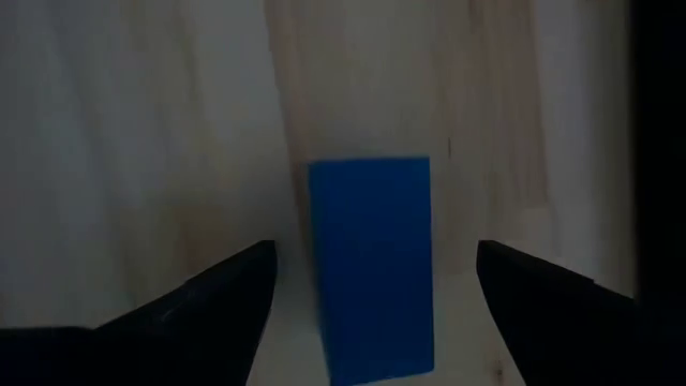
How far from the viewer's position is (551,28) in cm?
12.6

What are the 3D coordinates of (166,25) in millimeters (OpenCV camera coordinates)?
(-54, -51, 105)

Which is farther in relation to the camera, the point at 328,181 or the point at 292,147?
the point at 292,147

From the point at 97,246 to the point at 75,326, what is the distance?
0.026 meters

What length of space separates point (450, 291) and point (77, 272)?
125 millimetres

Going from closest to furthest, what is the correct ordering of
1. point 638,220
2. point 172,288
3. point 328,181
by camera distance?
point 328,181
point 172,288
point 638,220

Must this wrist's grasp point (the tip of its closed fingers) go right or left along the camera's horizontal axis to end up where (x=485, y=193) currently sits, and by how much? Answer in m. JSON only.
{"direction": "right", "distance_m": 0.041}

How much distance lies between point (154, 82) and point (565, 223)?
15.4 cm

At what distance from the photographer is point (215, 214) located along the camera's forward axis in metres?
0.112

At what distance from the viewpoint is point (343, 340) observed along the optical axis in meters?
0.092

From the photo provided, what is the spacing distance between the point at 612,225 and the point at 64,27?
20.2 centimetres

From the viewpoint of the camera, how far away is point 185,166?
4.30 inches

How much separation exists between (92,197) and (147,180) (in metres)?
0.017

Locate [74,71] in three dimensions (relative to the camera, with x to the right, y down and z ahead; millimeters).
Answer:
(-80, -36, 102)

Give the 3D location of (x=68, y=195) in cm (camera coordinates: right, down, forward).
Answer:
(-8.4, 0.0, 10.4)

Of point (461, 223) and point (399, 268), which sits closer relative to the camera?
point (399, 268)

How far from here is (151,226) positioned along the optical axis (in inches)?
4.30

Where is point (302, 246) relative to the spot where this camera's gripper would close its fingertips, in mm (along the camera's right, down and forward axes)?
(-25, -1, 9)

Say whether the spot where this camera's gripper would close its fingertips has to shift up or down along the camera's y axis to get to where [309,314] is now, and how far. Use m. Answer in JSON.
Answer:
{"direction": "down", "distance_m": 0.023}

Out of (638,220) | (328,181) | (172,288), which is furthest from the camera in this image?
(638,220)

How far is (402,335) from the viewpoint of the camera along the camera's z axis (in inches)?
3.73

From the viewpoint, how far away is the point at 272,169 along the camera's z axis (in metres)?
0.114

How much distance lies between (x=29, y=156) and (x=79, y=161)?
0.013 metres

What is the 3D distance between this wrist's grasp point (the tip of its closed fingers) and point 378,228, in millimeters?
21

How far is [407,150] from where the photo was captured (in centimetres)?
12.1

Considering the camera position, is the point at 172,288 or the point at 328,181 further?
the point at 172,288

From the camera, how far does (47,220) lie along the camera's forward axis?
4.09 inches
